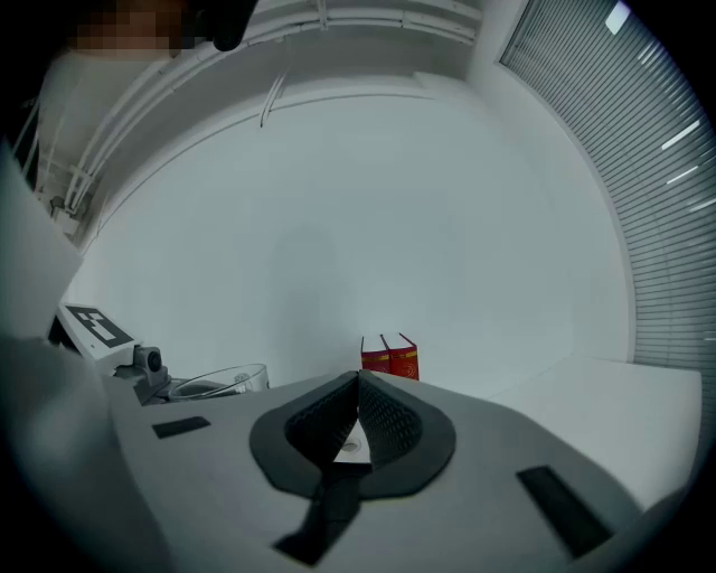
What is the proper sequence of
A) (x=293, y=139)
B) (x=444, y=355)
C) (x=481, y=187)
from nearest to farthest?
(x=444, y=355) → (x=481, y=187) → (x=293, y=139)

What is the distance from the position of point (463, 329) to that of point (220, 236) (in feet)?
2.798

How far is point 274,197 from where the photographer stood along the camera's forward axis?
19.75 inches

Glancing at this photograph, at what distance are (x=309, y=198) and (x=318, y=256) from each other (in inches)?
8.04

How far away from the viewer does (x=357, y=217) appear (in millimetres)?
484

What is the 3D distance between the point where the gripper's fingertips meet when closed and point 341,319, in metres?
0.349

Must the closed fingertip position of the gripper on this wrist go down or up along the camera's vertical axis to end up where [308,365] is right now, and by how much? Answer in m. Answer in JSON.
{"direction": "down", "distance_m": 0.166}

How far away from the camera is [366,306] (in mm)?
454

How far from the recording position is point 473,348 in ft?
1.403

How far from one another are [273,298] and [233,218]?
343 millimetres

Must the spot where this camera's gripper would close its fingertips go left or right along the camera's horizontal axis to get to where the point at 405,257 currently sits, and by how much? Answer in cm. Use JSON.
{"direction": "right", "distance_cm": 14.1}

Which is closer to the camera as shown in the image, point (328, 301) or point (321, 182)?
point (328, 301)

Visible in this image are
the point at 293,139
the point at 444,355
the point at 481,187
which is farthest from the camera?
the point at 293,139

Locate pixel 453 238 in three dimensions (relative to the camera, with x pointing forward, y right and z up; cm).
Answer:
(46.7, 29.2, 14.8)

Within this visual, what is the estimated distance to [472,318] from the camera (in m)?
0.438

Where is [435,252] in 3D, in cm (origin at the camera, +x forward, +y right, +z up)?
(46.5, 22.7, 10.2)

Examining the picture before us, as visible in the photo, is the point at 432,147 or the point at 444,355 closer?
the point at 444,355

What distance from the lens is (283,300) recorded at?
1.511 feet

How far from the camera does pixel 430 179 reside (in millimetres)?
495

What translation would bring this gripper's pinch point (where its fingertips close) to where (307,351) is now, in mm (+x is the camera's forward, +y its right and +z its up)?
(336, -136, -127)

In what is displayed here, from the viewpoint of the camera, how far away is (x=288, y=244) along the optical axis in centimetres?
48.0

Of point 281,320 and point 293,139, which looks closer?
point 281,320

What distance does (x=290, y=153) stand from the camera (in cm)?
52.5

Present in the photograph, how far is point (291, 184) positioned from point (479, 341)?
790 mm

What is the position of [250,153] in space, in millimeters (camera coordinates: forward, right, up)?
(536, -463, 571)

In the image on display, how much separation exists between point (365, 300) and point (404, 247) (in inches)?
7.41

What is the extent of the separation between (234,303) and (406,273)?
53.4cm
